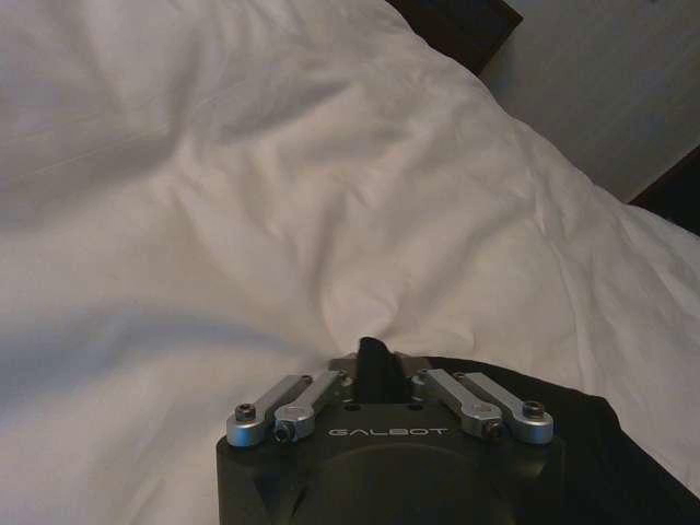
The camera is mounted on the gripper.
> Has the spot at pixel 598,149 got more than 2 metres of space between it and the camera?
Yes
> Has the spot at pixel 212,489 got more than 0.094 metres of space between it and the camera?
Yes
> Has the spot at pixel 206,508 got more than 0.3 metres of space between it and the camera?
No
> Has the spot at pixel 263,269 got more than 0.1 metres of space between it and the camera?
Yes
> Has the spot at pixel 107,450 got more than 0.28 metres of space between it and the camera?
No
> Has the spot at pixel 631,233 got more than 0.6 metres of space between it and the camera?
Yes
